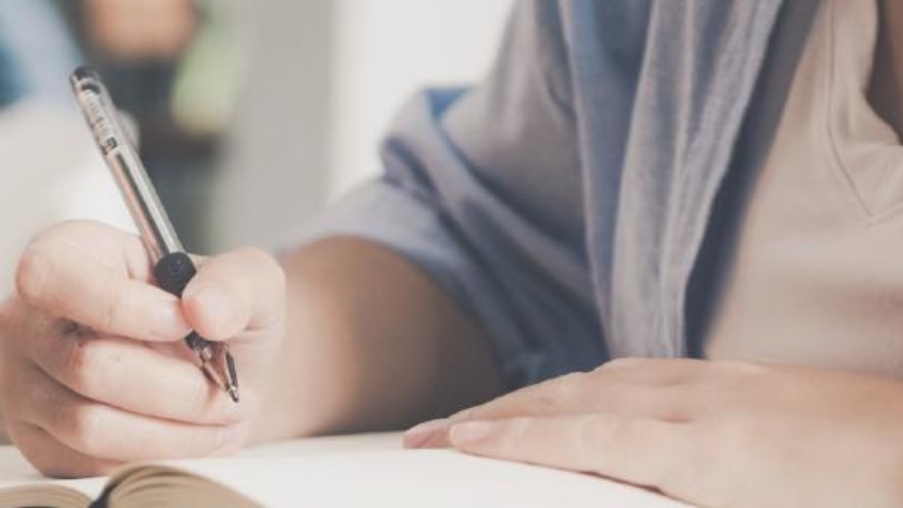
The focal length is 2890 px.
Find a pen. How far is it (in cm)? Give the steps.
Location: (148, 218)
Endpoints: (79, 70), (233, 399)
Span in pixels = √((233 − 79)² + (399 − 70)²) = 363 px
Physical span ≈ 11.5 cm
Depth = focal length × physical span / span in pixels = 2890 × 11.5 / 363 = 91.6 cm
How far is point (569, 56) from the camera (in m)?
1.147
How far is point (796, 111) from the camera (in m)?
1.044
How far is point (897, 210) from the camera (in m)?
0.983
